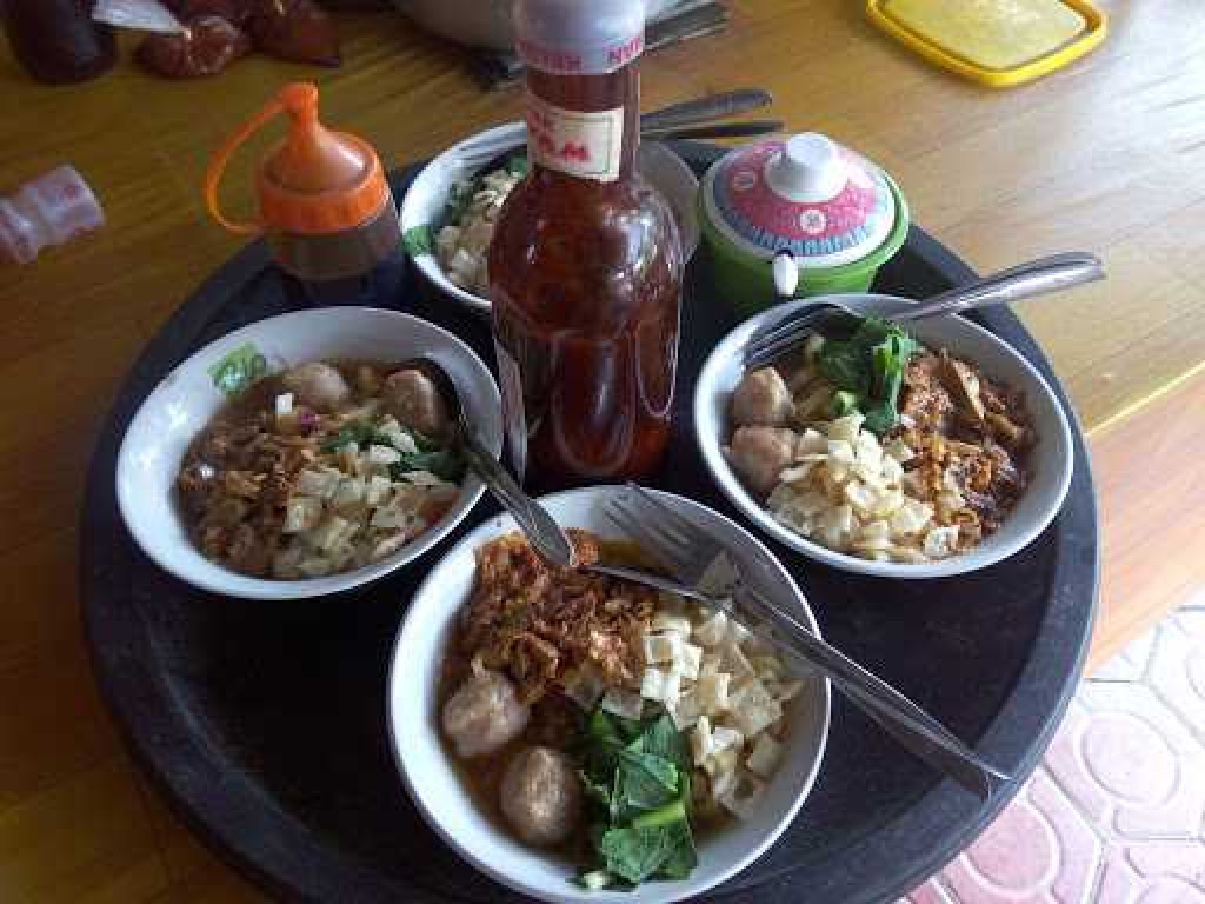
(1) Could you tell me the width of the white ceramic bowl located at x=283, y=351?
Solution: 17.0 centimeters
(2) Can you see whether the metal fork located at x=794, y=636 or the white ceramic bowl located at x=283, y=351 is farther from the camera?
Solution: the white ceramic bowl
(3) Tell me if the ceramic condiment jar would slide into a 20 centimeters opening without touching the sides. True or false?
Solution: true
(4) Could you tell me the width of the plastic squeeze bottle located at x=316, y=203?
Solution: 7.3 centimeters
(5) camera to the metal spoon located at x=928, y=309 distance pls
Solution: 74.8 centimeters
